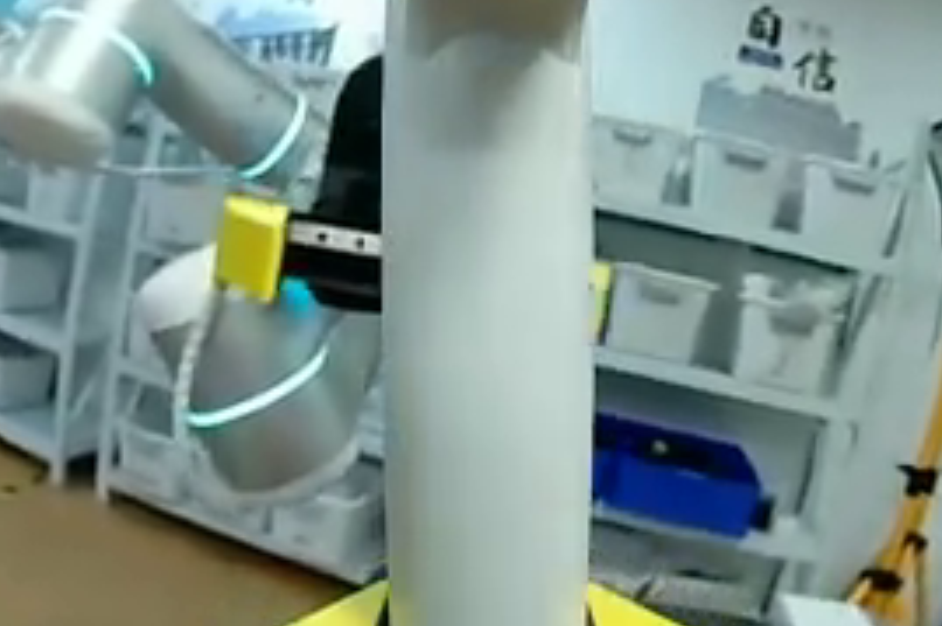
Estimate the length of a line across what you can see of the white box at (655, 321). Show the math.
True size ≈ 22.9 cm
Edges: (648, 356), (666, 274)
Apparent size = sqrt((666 - 648)^2 + (356 - 274)^2) = 84 px
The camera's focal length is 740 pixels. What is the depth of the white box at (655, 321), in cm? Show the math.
Distance = focal length * true size / apparent size = 740 * 22.9 / 84 = 201.7 cm
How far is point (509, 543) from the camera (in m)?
0.07
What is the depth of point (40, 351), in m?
2.71
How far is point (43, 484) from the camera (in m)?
2.30
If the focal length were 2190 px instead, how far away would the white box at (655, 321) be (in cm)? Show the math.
Distance = focal length * true size / apparent size = 2190 * 22.9 / 84 = 597.0 cm
